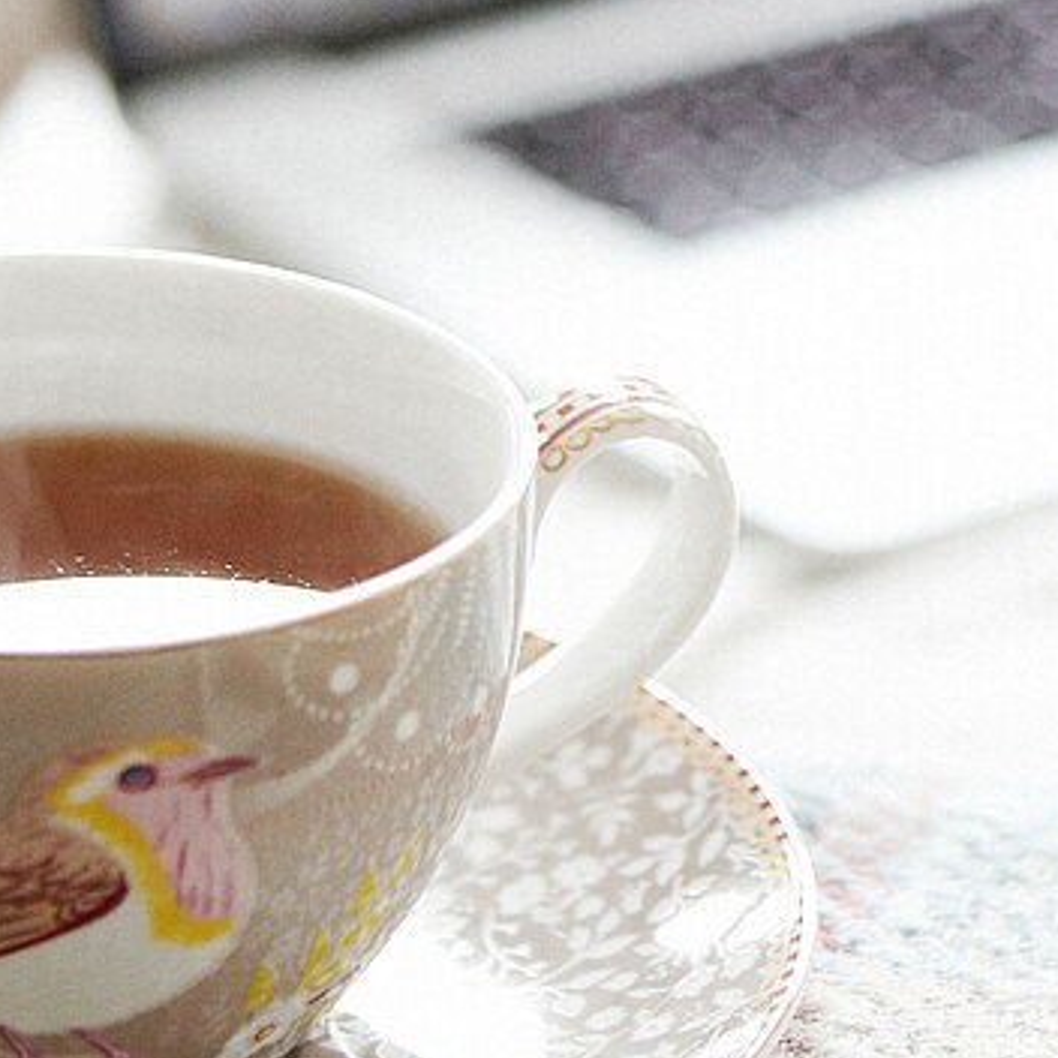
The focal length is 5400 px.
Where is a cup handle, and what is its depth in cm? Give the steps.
Location: (656, 572)
Edges: (533, 761), (674, 398)
Size in pixels = sqrt((674 - 533)**2 + (761 - 398)**2) = 389 px
Real size ~ 5.0 cm
Distance from the camera = focal length * real size / size in pixels = 5400 * 5.0 / 389 = 69.4 cm
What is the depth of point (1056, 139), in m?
1.029
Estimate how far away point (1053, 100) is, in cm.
105.0
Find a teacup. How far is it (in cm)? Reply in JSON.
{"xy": [76, 719], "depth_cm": 61.5}
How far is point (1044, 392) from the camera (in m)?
0.915
